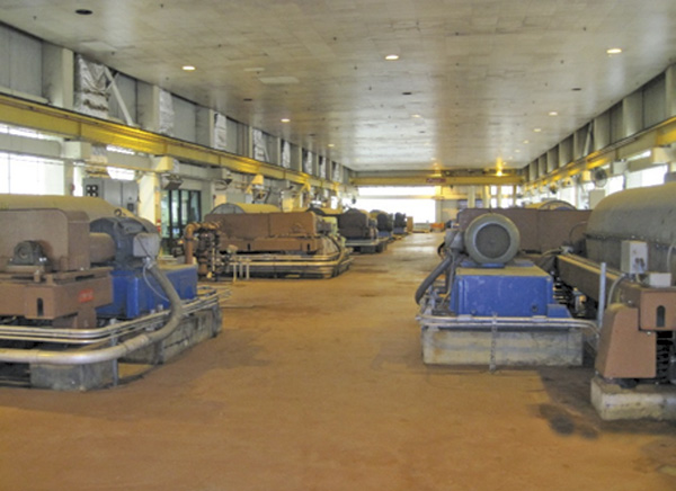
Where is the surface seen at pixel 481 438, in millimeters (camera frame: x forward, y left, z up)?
(4211, -973, -1309)

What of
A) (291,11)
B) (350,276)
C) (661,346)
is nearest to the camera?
(661,346)

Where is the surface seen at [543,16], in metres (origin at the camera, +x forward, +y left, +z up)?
(10.77, -3.56, 3.97)

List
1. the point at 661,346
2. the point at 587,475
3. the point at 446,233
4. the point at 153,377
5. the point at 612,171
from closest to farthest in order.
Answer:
the point at 587,475
the point at 661,346
the point at 153,377
the point at 446,233
the point at 612,171

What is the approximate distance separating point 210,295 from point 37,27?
716 centimetres

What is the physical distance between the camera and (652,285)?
4402mm

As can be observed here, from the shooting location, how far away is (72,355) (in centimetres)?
518

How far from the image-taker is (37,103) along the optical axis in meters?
11.8

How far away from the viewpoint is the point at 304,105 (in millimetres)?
19688

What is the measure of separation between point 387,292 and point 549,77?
746 centimetres

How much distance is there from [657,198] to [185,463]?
4840mm

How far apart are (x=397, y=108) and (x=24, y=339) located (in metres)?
16.4

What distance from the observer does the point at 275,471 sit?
145 inches

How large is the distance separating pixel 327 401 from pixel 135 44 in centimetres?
1001

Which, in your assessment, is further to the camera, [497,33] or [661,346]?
[497,33]

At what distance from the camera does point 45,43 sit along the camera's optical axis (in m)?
12.6

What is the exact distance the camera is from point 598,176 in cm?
2106

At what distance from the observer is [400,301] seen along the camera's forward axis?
1127 cm

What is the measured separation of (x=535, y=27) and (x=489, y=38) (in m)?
0.96

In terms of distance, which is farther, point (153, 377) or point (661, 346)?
point (153, 377)

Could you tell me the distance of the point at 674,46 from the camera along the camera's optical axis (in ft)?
42.9

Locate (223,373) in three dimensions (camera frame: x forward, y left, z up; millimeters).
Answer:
(6039, 1111, -1242)

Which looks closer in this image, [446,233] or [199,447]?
[199,447]
